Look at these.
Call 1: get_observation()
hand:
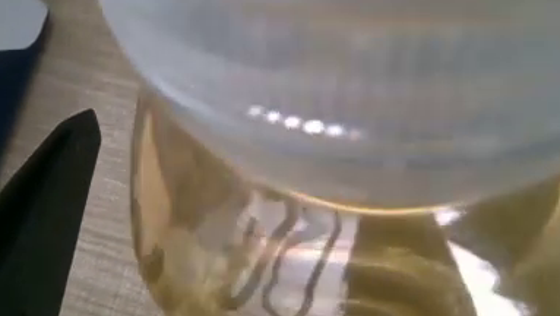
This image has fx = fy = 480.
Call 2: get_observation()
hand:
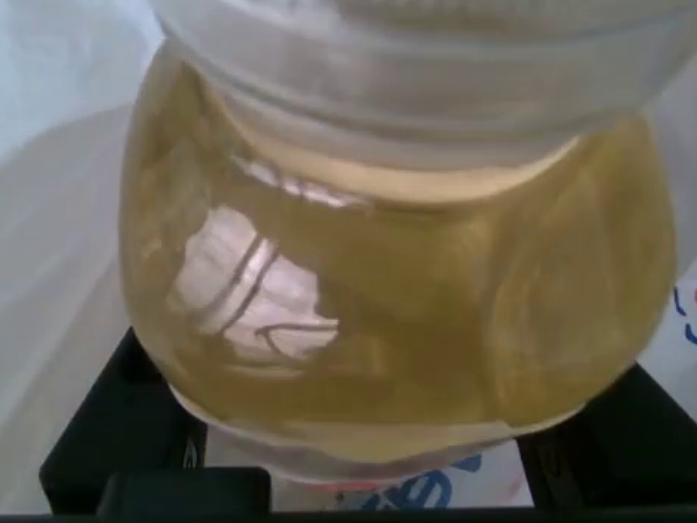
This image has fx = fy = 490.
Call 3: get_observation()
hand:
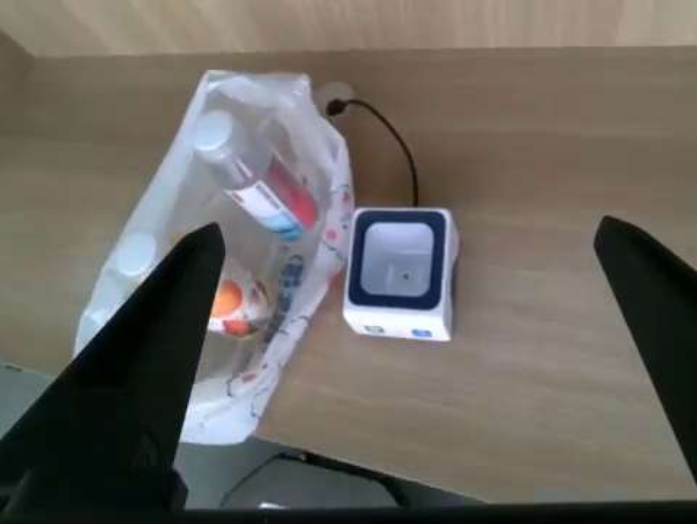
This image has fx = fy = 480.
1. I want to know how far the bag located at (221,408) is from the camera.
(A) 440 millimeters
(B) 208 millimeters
(A) 440 millimeters
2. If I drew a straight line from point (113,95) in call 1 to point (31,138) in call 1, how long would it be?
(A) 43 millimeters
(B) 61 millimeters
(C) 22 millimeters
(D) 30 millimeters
(A) 43 millimeters
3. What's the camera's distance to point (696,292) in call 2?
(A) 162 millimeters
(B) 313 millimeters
(A) 162 millimeters
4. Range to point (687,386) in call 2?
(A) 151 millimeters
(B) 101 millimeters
(A) 151 millimeters
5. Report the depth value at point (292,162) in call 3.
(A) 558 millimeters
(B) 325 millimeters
(A) 558 millimeters
